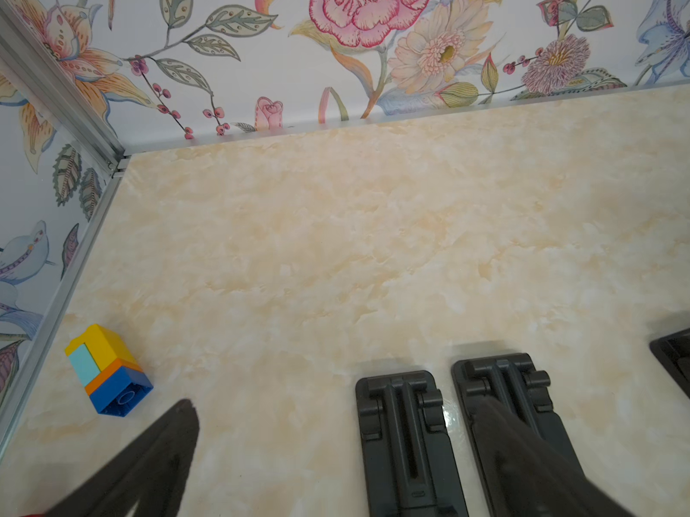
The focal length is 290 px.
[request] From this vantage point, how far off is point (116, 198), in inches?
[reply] The camera is 15.9 inches from point (116, 198).
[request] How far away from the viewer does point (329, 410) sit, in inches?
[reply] Its depth is about 10.2 inches.
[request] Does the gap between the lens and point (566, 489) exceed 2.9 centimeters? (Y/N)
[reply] Y
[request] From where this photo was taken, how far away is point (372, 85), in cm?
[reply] That's 44.3 centimeters.
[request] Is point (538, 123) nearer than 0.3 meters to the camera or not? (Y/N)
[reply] N
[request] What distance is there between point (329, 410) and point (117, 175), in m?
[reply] Best guess: 0.476 meters.
